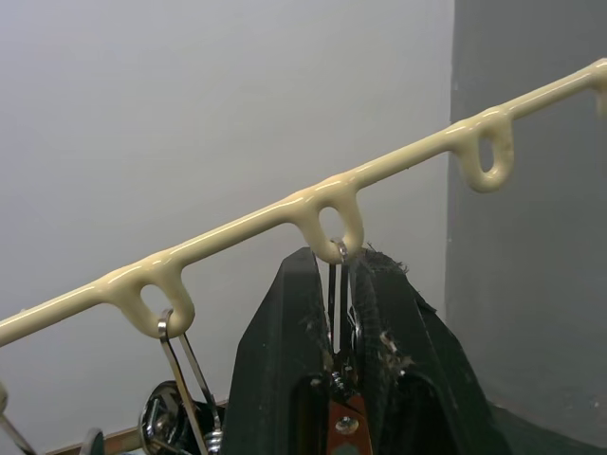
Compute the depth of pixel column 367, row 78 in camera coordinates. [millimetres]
It's about 757 mm away.
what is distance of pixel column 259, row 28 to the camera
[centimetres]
The depth is 67.5 cm.
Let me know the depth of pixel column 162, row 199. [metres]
Somewhere near 0.730 m.
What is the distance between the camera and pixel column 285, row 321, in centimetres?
Approximately 6.9 cm.
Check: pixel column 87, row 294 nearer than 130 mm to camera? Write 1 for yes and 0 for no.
1
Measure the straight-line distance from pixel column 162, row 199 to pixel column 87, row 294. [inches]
approx 27.1 in
